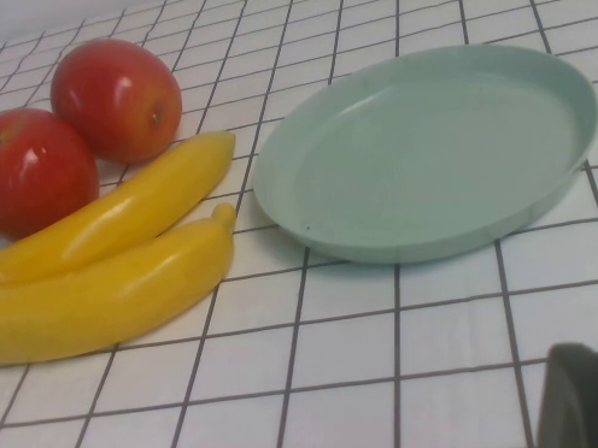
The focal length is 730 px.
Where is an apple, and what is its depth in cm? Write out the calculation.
Location: (113, 89)
Edge pixels: (82, 134), (159, 59)
Apparent size = sqrt((159 - 82)**2 + (134 - 59)**2) = 107 px
True size ~ 7.1 cm
Distance = focal length * true size / apparent size = 730 * 7.1 / 107 = 48.4 cm
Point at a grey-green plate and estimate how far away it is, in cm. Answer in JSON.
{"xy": [427, 153], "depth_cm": 40.9}
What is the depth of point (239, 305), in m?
0.37
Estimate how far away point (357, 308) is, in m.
0.34
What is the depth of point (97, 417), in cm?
34.2
